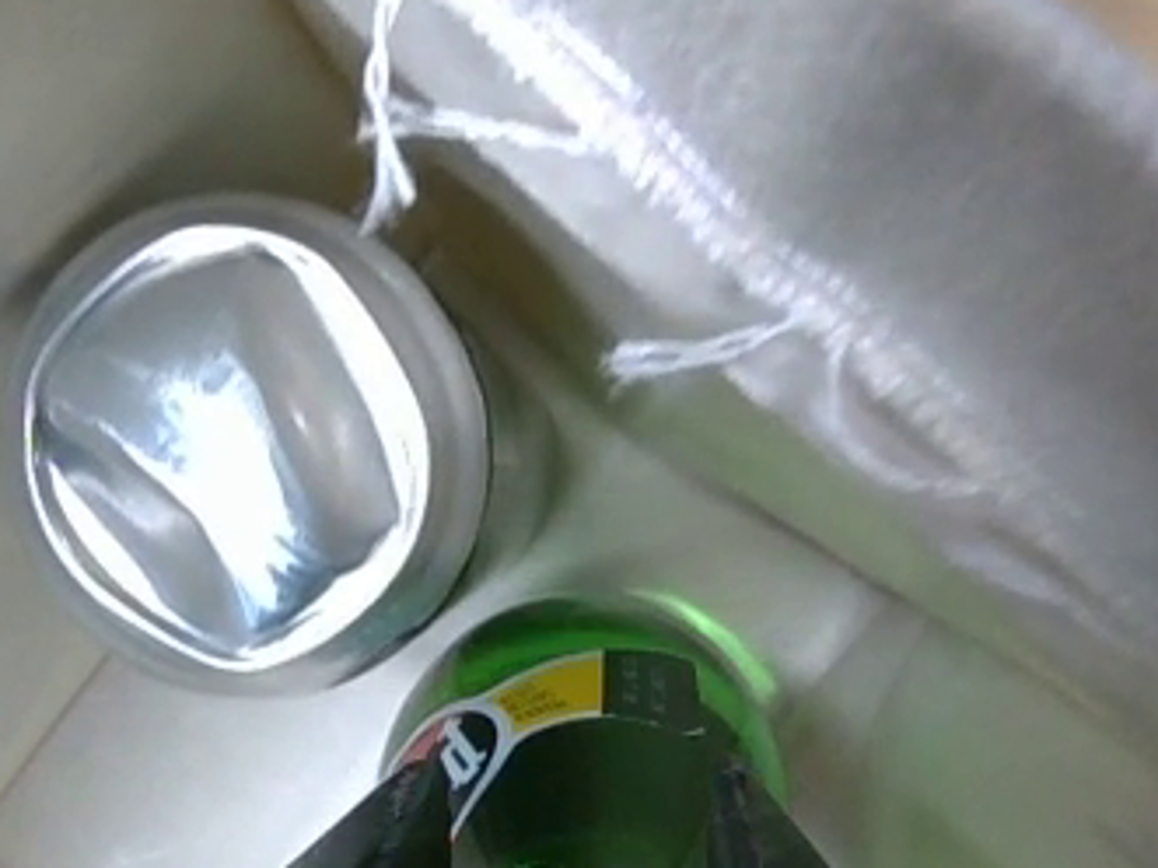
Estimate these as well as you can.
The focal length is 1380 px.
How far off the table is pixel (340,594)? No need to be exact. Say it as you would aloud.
Fourteen centimetres
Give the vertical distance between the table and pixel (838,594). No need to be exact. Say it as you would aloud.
Zero centimetres
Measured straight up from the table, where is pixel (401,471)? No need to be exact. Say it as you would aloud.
Fifteen centimetres
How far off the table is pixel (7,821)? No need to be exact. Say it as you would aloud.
Zero centimetres
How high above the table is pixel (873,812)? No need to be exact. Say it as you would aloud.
Two centimetres
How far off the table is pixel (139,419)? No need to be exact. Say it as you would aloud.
Fifteen centimetres
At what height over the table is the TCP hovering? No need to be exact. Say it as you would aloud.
Fifteen centimetres
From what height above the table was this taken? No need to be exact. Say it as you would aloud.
Thirty centimetres
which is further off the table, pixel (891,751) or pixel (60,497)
Pixel (60,497)
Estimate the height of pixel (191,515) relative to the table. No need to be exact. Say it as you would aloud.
Fifteen centimetres
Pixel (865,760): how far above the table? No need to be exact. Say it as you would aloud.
Two centimetres
